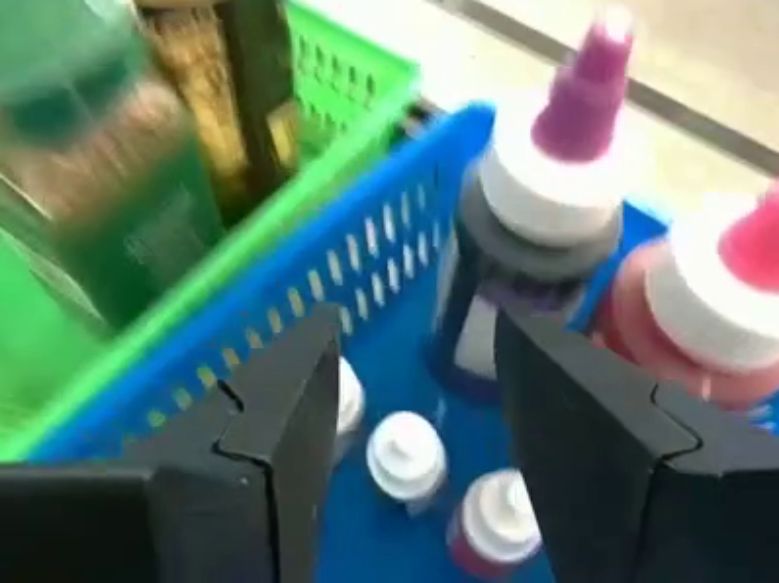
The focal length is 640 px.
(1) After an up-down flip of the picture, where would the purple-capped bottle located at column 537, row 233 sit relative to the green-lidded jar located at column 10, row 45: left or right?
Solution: right
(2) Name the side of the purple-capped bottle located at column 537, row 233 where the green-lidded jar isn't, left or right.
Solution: right
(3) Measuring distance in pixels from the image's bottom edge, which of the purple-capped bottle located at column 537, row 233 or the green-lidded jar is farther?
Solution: the green-lidded jar
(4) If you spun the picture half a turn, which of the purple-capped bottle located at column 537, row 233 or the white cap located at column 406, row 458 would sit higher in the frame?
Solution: the white cap
